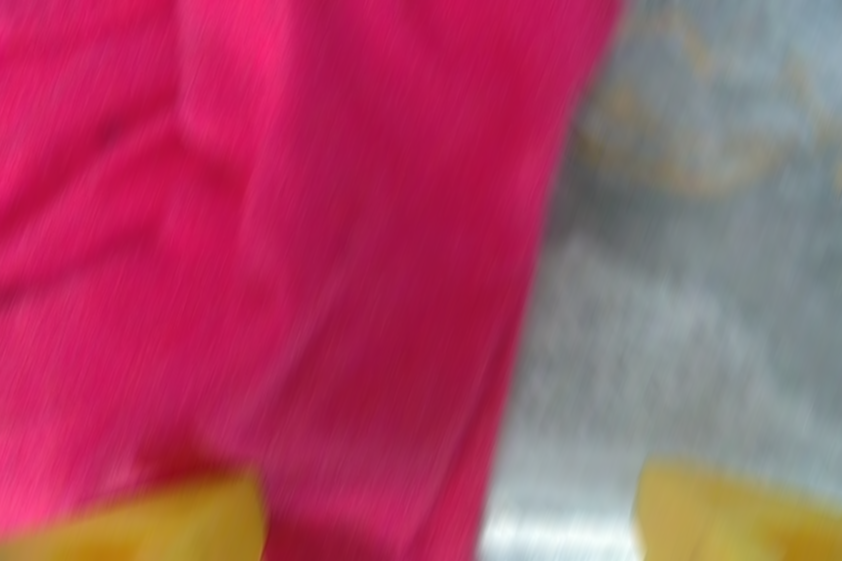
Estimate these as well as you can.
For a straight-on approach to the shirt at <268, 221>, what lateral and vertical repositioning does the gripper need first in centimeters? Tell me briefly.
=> Needs 3.0 cm to the left and 4.0 cm up to point at the shirt at <268, 221>.
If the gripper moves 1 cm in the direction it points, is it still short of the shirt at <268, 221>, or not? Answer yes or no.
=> yes
